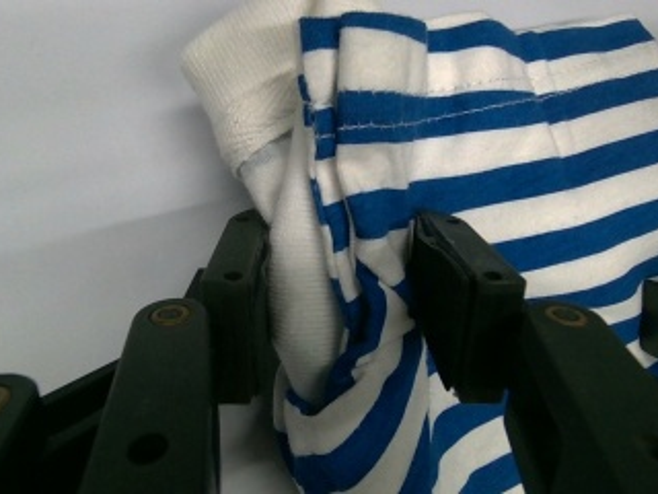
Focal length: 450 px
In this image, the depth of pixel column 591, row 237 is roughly 11.0 cm.
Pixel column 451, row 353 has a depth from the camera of 7.3 cm.
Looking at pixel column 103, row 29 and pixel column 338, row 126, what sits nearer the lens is pixel column 338, row 126.
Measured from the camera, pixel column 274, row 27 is 8.3 cm away.
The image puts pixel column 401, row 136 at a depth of 8.4 cm.
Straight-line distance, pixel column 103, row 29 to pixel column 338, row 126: 6.4 cm.
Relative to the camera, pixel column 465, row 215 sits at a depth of 9.9 cm.
